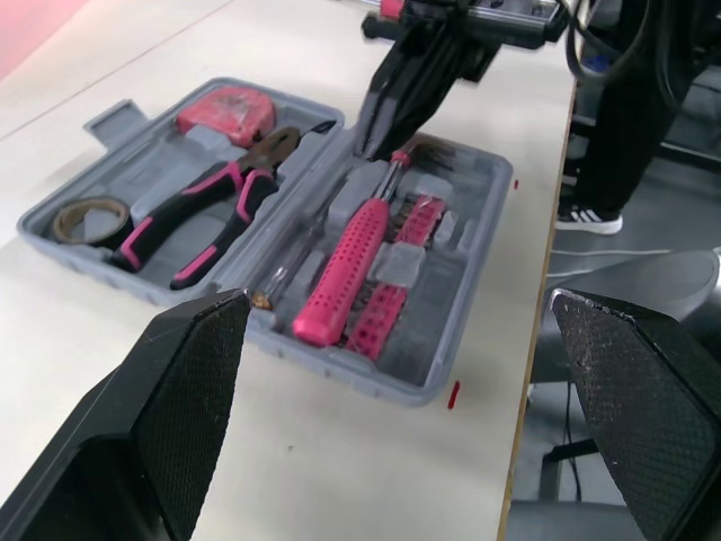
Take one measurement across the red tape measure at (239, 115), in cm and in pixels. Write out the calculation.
Actual span ~ 6.2 cm
Edges: (192, 103), (275, 125)
Span in pixels = sqrt((275 - 192)**2 + (125 - 103)**2) = 86 px
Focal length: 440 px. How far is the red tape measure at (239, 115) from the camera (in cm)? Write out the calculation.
Depth = focal length * actual span / span in pixels = 440 * 6.2 / 86 = 31.7 cm
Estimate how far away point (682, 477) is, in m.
0.061
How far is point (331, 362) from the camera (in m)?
0.202
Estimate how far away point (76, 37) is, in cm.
41.5
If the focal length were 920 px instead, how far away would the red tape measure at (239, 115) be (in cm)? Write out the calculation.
Depth = focal length * actual span / span in pixels = 920 * 6.2 / 86 = 66.3 cm
